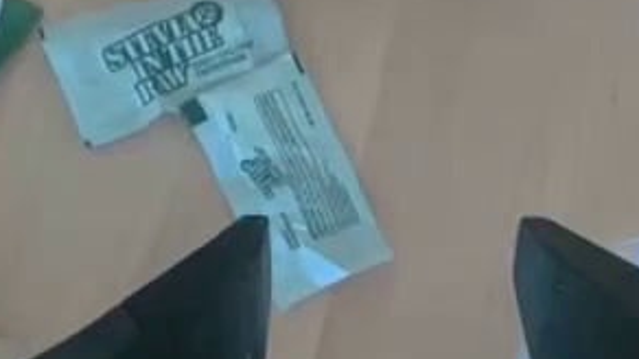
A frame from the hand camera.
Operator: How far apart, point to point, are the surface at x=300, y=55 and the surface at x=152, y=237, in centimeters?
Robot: 6.3 cm
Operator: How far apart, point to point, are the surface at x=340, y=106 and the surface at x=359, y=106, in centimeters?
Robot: 0.6 cm
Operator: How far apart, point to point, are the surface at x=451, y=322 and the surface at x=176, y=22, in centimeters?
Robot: 11.0 cm
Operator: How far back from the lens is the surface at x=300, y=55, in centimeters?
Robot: 19.8 cm
